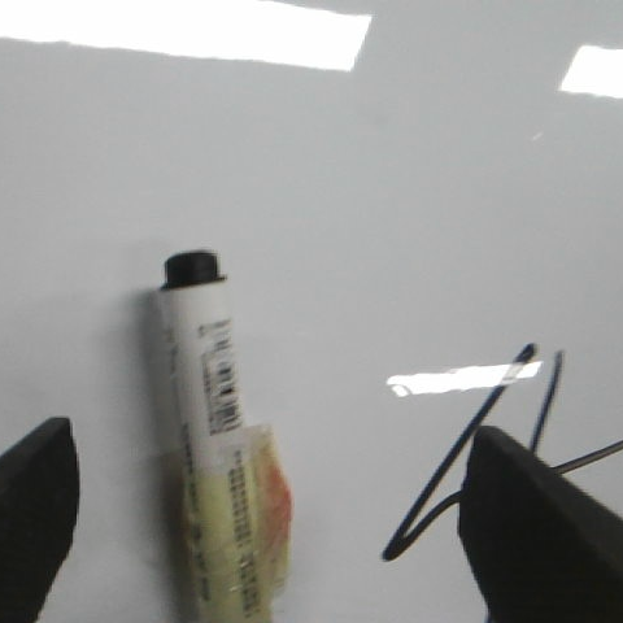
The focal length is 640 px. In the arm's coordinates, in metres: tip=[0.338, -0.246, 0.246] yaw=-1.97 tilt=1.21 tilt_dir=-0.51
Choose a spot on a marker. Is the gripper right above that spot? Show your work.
Marker: pixel (216, 430)
Where the gripper would land: (200, 595)
Offset right in the picture: about -0.005 m (as if seen from straight overhead; perspective puts the point's pixel right of the landing spot)
Offset up in the picture: about 0.025 m
Picture right, in the arm's axes = (cos(yaw), sin(yaw)) = (cos(-1.97), sin(-1.97)) = (-0.389, -0.921)
Picture up, in the arm's axes = (-sin(yaw), cos(yaw)) = (0.921, -0.389)
Move = offset right * picture right + offset up * picture up = -0.005 * (-0.389, -0.921) + 0.025 * (0.921, -0.389) = (0.025, -0.005) m
Goal = tip + move = (0.338, -0.246) + (0.025, -0.005) = (0.363, -0.251) m
Length of the move = sqrt(0.025^2 + (-0.005)^2) = 0.025 m
Lined up (within 0.02 m)? 0.025 >= 0.02, so no
